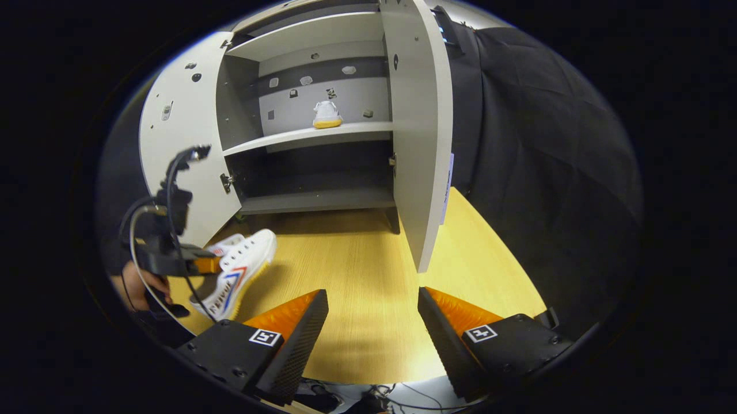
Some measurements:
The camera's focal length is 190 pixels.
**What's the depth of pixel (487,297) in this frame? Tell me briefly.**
30.8 centimeters from the camera.

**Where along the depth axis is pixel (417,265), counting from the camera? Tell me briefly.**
Roughly 25.1 centimeters from the viewpoint.

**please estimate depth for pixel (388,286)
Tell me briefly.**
It's roughly 37.8 centimeters from the lens.

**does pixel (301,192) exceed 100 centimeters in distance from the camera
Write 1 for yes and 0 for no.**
0

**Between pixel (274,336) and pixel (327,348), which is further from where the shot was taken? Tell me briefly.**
That would be pixel (327,348).

